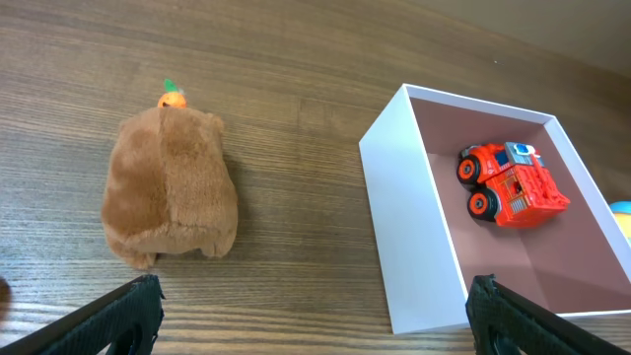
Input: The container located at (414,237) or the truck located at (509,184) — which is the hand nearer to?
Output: container
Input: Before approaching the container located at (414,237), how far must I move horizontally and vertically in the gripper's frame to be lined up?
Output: right 73 mm, down 70 mm
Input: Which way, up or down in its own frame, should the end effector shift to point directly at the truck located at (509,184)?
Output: down
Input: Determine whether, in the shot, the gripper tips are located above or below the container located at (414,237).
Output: below
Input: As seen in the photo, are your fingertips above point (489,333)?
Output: yes
